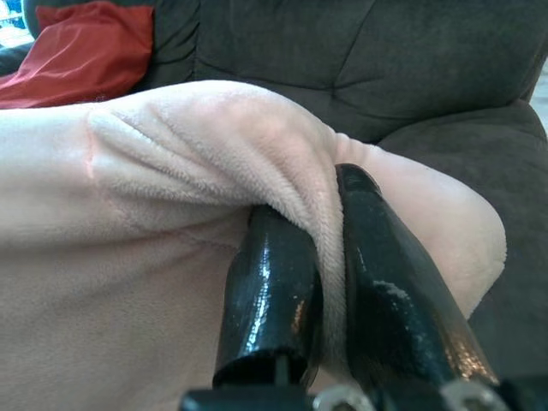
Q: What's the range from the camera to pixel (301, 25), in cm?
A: Its depth is about 66.8 cm.
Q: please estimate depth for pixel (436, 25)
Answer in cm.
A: It's about 56.7 cm away.
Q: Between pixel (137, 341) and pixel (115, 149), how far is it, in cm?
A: They're about 5.4 cm apart.
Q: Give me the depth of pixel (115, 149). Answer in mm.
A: 78 mm, roughly.
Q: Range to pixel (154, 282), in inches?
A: 3.6 in or so.
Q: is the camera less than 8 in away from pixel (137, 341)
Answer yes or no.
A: Yes.
